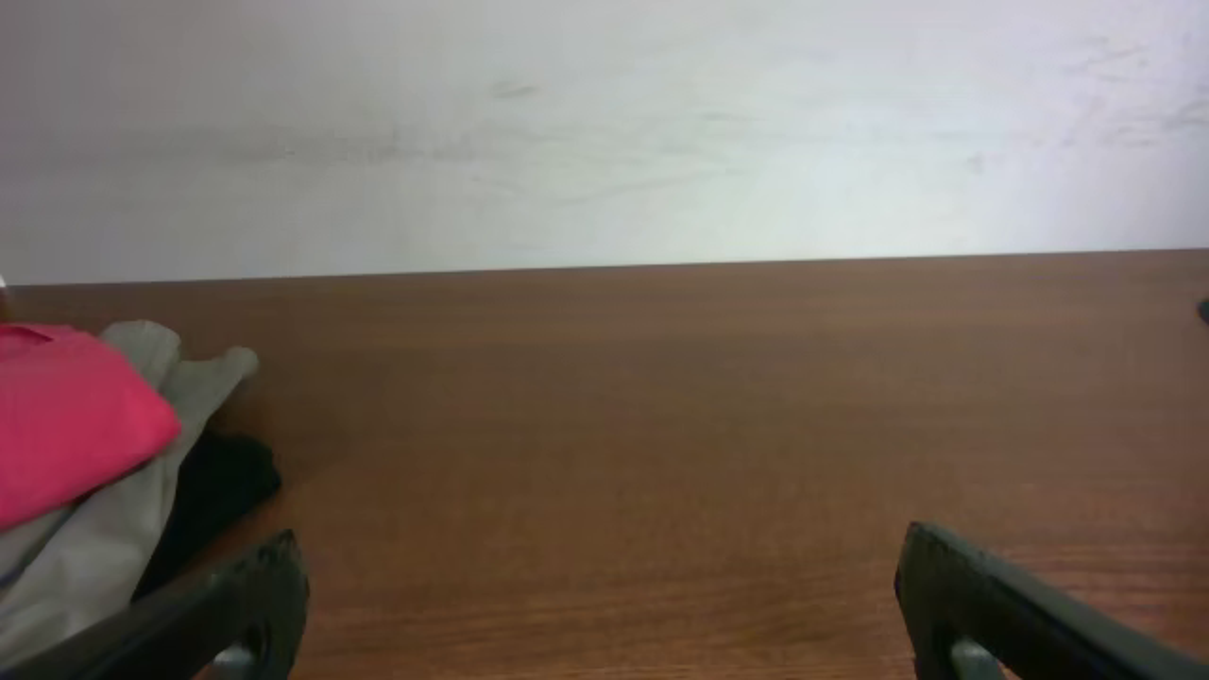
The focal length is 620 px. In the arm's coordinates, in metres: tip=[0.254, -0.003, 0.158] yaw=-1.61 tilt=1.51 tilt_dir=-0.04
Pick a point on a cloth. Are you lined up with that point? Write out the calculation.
Cloth: at (78, 582)
Spot straight below the gripper: below the picture
Error right in the picture ~ -0.211 m
Error up in the picture ~ 0.096 m
Picture right, in the arm's axes = (cos(yaw), sin(yaw)) = (cos(-1.61), sin(-1.61)) = (-0.039, -0.999)
Picture up, in the arm's axes = (-sin(yaw), cos(yaw)) = (0.999, -0.039)
Move = error right * picture right + error up * picture up = -0.211 * (-0.039, -0.999) + 0.096 * (0.999, -0.039) = (0.104, 0.207) m
New position = tip + move = (0.254, -0.003) + (0.104, 0.207) = (0.358, 0.204) m
Length of the move = sqrt(0.104**2 + 0.207**2) = 0.232 m
Lined up (within 0.02 m)? 0.232 >= 0.02, so no
